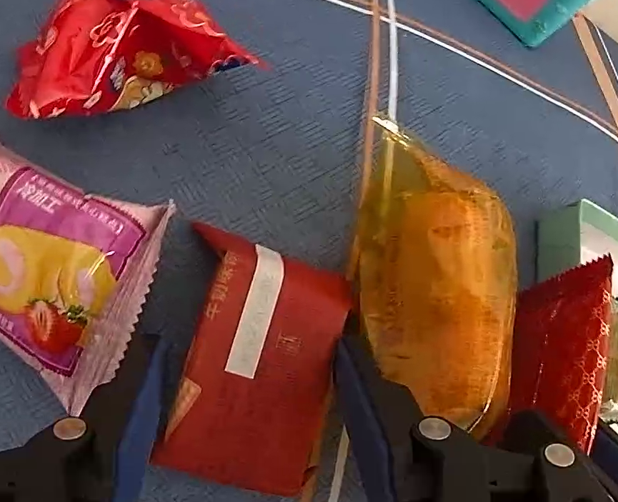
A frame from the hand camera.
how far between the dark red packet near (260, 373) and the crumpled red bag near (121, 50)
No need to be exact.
approximately 10 cm
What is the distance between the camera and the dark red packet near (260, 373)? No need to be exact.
approximately 11 cm
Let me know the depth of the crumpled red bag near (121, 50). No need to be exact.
approximately 11 cm
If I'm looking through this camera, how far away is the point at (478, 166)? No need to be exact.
approximately 19 cm
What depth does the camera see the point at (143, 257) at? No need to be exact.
approximately 11 cm
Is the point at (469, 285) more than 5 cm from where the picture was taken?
yes
